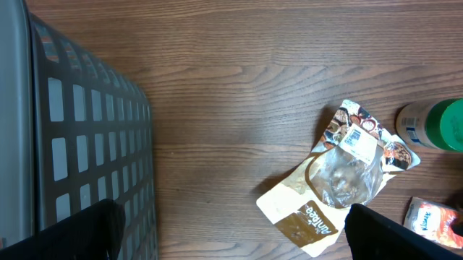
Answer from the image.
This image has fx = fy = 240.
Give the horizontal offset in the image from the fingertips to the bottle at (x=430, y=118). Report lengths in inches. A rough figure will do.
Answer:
right 10
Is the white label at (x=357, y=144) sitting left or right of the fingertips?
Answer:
right
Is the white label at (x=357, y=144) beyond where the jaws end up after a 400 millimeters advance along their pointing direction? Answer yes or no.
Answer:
no
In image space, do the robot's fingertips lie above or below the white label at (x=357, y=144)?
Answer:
below
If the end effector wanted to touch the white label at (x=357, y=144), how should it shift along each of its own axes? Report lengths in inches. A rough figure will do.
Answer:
right 7, down 3 and forward 8
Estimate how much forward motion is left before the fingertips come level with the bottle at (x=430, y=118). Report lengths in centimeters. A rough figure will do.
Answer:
20
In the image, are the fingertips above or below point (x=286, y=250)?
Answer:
above
